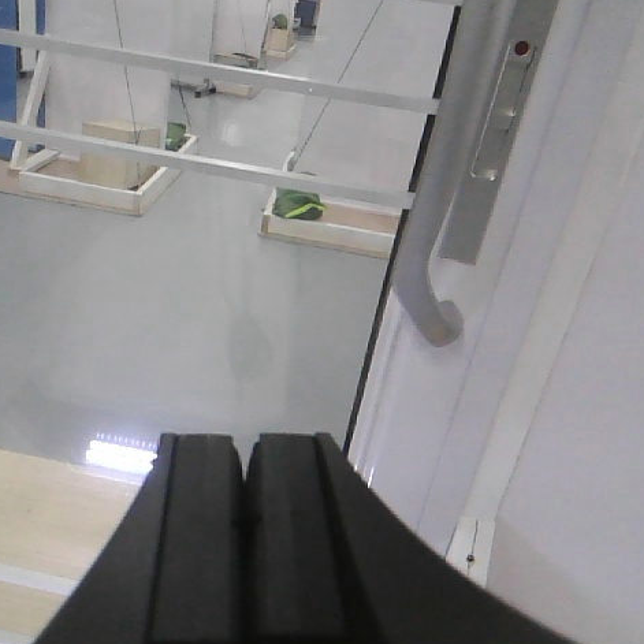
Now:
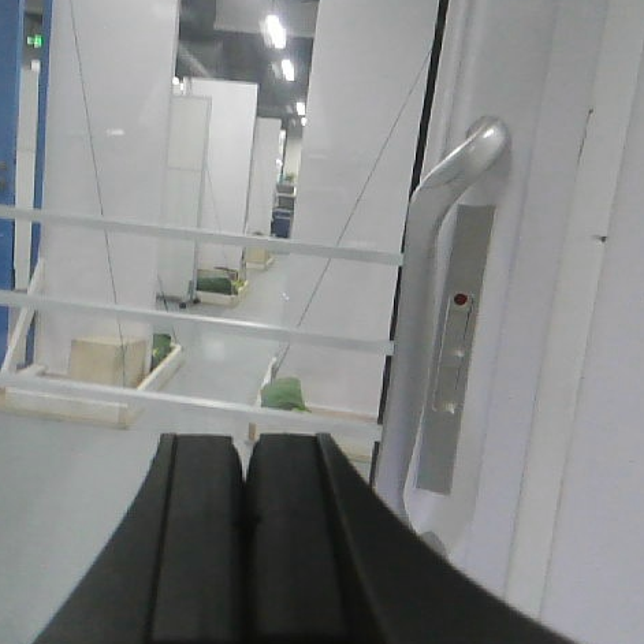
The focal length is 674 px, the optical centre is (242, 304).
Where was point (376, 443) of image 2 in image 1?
[405, 211]
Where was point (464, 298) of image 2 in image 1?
[526, 47]
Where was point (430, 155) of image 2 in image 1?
out of view
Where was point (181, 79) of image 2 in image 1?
out of view
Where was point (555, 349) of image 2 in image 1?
[620, 114]
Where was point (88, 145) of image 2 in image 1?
out of view
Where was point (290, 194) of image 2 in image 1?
out of view
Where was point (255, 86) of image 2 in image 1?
out of view
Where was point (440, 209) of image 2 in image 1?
out of view
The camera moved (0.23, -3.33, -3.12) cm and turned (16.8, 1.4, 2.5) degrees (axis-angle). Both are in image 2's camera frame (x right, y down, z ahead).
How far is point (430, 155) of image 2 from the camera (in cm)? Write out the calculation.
In image 1: out of view, so can't triangulate
Depth: about 48.9 cm
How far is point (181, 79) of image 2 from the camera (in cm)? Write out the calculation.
In image 1: out of view, so can't triangulate
Depth: about 52.8 cm
